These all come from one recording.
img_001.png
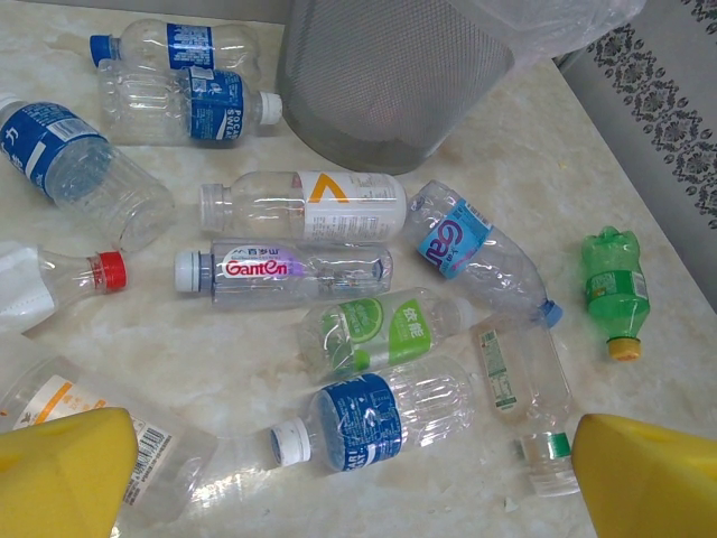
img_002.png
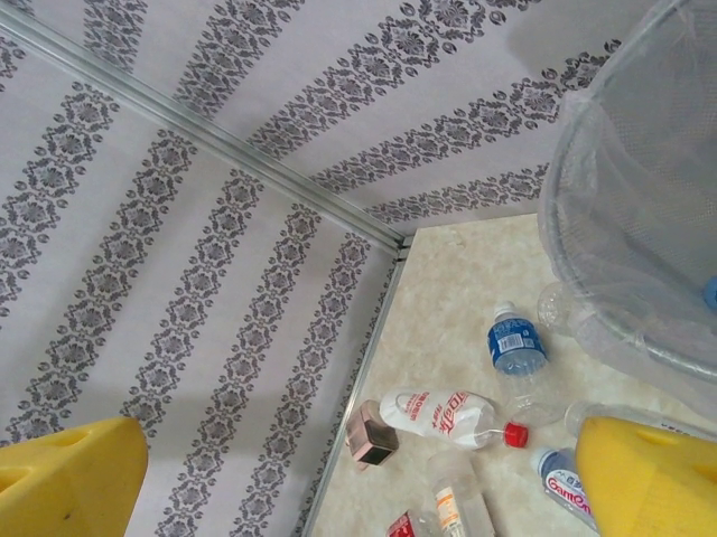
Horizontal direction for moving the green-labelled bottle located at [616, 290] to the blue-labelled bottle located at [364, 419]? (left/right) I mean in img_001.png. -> left
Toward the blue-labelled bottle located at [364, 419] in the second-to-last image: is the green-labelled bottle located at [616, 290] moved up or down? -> down
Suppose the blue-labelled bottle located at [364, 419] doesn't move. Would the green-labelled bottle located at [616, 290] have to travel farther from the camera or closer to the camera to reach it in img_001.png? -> closer
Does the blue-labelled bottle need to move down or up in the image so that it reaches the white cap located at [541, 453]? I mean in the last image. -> down
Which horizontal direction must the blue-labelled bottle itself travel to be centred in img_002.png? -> left
